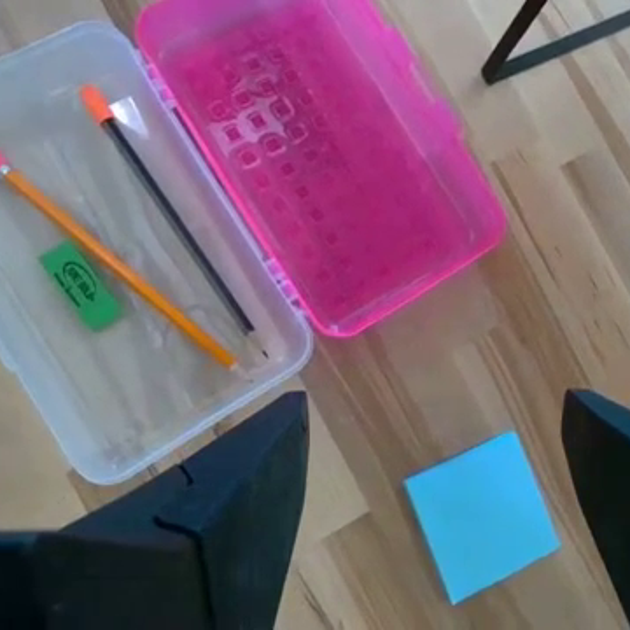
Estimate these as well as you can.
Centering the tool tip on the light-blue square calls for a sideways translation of 0.05 m to the right.
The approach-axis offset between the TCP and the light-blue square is 0.18 m.
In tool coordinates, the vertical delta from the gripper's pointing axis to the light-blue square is 0.18 m down.
